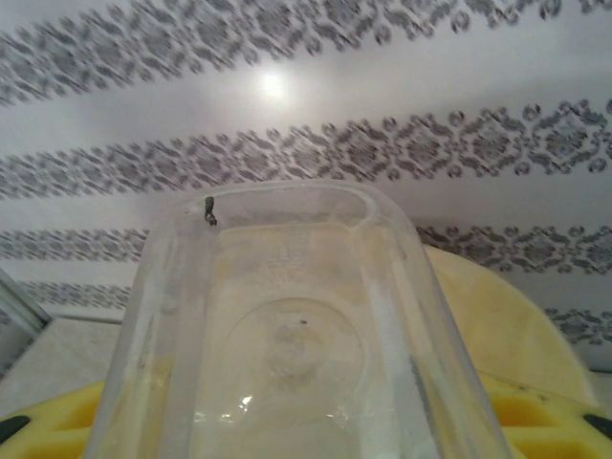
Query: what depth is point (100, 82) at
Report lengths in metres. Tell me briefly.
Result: Roughly 0.399 metres.
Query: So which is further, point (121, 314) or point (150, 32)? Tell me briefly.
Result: That's point (121, 314).
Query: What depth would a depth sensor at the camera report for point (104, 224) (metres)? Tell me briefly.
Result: I'd say 0.562 metres.
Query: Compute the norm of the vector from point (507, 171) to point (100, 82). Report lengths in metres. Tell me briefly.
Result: Estimated: 0.427 metres.
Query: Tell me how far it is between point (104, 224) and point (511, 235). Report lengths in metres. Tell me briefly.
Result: ~0.548 metres
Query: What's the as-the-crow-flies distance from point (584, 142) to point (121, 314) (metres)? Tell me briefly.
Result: It's about 0.772 metres.
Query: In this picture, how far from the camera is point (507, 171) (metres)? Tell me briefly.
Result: 0.357 metres, roughly.
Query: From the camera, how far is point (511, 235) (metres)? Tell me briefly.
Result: It's 0.403 metres away.
